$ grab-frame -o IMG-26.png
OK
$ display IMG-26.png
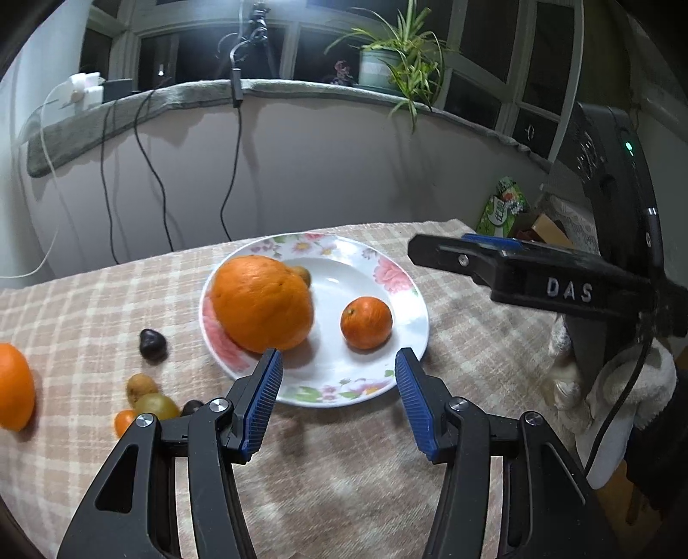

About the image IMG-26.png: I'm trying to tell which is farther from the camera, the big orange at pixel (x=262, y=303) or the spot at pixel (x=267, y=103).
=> The spot at pixel (x=267, y=103)
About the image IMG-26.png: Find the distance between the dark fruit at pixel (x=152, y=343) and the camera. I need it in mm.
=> 160 millimetres
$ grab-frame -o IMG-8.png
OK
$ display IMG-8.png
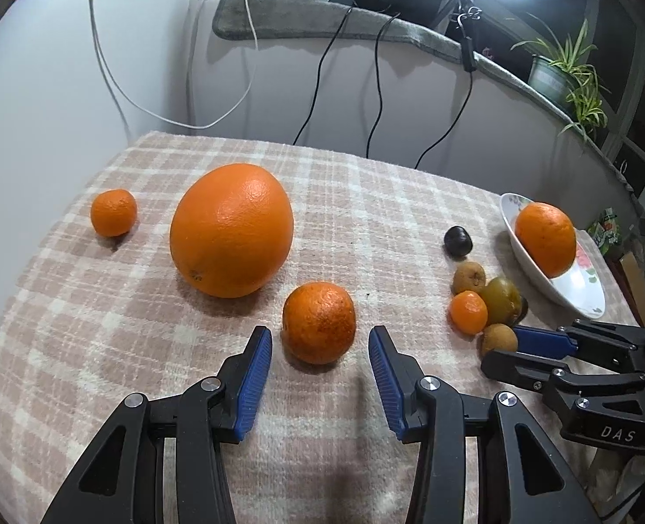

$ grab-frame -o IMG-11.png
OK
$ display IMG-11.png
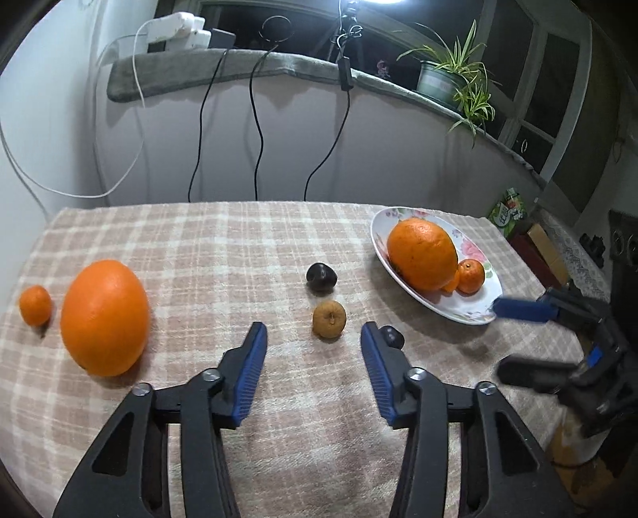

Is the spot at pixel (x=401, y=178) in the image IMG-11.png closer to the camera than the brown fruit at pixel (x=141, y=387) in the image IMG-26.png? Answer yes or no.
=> No
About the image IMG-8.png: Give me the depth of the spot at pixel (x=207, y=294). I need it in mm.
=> 127 millimetres
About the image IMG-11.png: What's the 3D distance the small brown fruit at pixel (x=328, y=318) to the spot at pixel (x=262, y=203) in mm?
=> 184 millimetres
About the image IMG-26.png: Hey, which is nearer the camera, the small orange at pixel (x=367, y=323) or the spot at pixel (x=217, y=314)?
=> The spot at pixel (x=217, y=314)
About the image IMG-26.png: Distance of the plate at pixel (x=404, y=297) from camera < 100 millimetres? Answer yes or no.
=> No
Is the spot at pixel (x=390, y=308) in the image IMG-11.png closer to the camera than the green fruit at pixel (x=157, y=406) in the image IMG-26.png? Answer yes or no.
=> No
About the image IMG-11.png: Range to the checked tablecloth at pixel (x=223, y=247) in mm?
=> 223 millimetres
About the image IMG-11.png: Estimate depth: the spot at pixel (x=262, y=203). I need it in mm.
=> 294 millimetres
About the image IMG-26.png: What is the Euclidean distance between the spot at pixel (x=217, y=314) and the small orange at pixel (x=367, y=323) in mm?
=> 104 millimetres
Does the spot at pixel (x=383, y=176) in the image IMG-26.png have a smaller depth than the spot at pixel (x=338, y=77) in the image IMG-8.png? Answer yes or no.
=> No
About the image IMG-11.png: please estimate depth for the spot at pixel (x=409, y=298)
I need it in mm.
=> 232 millimetres
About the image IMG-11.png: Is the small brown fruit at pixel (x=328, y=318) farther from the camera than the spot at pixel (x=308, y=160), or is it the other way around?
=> The spot at pixel (x=308, y=160)
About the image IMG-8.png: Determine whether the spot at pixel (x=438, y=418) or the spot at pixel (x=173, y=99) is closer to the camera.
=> The spot at pixel (x=438, y=418)
